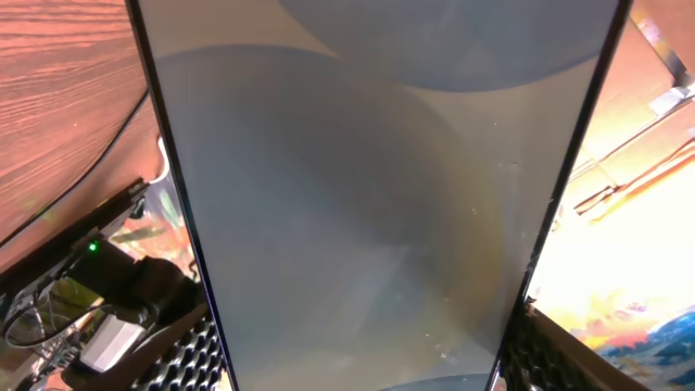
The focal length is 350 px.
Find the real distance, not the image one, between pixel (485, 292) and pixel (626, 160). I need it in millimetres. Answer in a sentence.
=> The Euclidean distance from pixel (485, 292) to pixel (626, 160) measures 1027 mm.
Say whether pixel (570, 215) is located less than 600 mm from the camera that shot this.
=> no
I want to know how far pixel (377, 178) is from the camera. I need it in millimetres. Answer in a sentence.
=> The camera is separated from pixel (377, 178) by 66 mm.
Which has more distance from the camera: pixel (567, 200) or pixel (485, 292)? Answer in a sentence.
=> Of the two, pixel (485, 292) and pixel (567, 200), the farther is pixel (567, 200).
